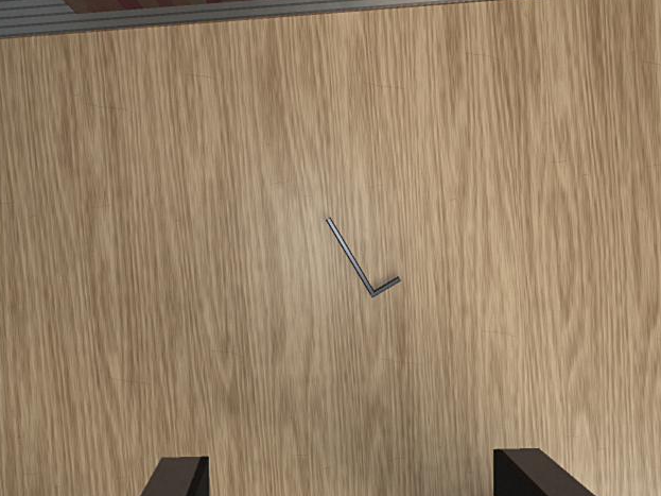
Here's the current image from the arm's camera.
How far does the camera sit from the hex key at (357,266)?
395 mm.

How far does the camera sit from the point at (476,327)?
403 mm.

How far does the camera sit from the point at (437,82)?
397 mm.

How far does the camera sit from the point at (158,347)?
395 mm.

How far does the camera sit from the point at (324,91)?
394 mm.

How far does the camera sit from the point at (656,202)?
406 mm.

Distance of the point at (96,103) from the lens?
388 mm.

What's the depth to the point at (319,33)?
393 mm.

